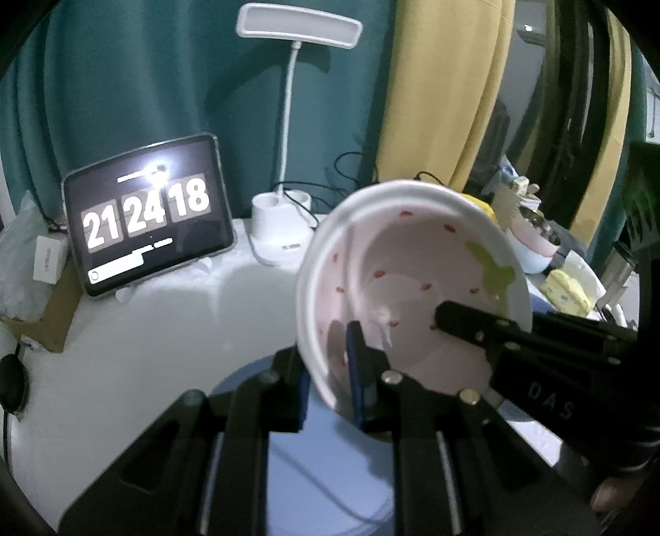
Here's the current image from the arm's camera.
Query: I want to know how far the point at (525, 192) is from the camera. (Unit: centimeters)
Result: About 44.9 cm from the camera.
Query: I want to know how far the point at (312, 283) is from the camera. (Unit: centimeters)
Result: About 10.0 cm from the camera.
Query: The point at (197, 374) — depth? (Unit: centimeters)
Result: I'd estimate 21.5 cm.
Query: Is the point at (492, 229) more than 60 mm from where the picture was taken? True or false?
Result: true
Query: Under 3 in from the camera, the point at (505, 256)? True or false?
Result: false
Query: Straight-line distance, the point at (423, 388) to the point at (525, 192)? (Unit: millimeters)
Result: About 621 mm apart.
